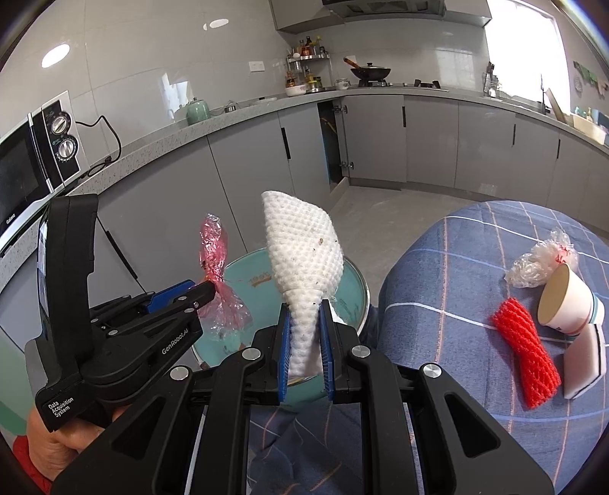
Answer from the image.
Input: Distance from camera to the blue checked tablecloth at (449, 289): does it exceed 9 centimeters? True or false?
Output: true
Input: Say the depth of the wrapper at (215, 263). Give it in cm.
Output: roughly 22.3 centimeters
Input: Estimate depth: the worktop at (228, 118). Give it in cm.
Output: roughly 63.1 centimeters
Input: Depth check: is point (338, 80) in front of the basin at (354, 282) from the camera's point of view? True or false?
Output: false
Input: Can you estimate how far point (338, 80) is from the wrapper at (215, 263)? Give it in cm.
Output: roughly 183.9 centimeters
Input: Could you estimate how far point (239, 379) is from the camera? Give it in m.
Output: roughly 0.064 meters
